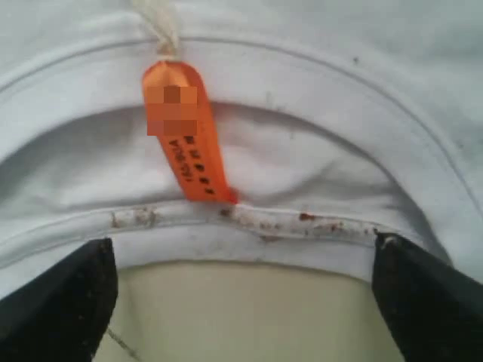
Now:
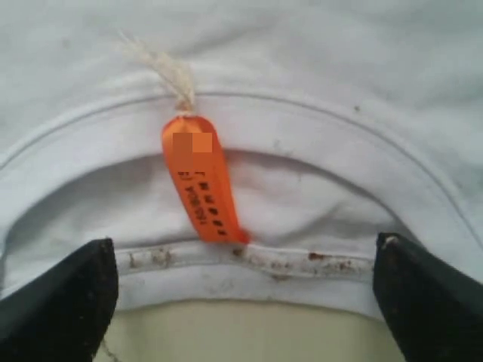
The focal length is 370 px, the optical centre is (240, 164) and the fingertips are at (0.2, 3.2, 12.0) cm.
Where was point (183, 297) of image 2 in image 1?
[169, 258]
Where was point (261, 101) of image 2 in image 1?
[252, 49]
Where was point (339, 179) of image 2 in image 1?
[334, 136]
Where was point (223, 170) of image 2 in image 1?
[210, 124]
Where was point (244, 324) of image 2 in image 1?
[232, 286]
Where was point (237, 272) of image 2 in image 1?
[225, 232]
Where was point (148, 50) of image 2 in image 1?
out of view
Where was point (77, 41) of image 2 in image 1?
out of view
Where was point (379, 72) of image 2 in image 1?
[380, 20]
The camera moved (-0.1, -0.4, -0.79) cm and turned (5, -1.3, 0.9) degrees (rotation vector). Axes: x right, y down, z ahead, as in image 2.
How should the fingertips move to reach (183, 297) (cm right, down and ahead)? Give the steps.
Same point in image 1: (169, 258)
Lens distortion: small
Without the rotation = (169, 258) rotated by (-5, 1.3, -0.9) degrees = (178, 294)
Shift in x = 178 - 183 = -5 px, too small to triangulate
Depth by eye ~ 14.2 cm
Right of the camera = (x - centre x) * depth / focal length = (183 - 240) * 14.2 / 370 = -2.2 cm
Down from the camera = (y - centre y) * depth / focal length = (297 - 164) * 14.2 / 370 = 5.1 cm
Offset = (right, down, depth) - fingertips = (-2.2, 5.1, 14.2) - (0.2, 3.2, 12.0) = (-2.4, 1.9, 2.2) cm
Between the fingers? no
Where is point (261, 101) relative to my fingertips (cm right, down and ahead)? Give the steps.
Same point in image 1: (252, 49)
Lens distortion: small
Without the rotation = (252, 49) rotated by (-5, 1.3, -0.9) degrees = (259, 83)
Shift in y = 83 - 101 = -18 px
Pixels from centre = 83 - 164 = -81 px
Depth = (focal length * move down - pixels from centre * move ahead) / shift = (370 * (-0.4) - (-81) * (-0.79)) / (-18) = (-148 - 63.99) / (-18) = -211.99 / (-18) = 11.8 cm
Right of the camera = (x - centre x) * depth / focal length = (261 - 240) * 11.8 / 370 = 0.7 cm
Down from the camera = (y - centre y) * depth / focal length = (101 - 164) * 11.8 / 370 = -2.0 cm
Offset = (right, down, depth) - fingertips = (0.7, -2.0, 11.8) - (0.2, 3.2, 12.0) = (0.5, -5.2, -0.2) cm
Between the fingers? no
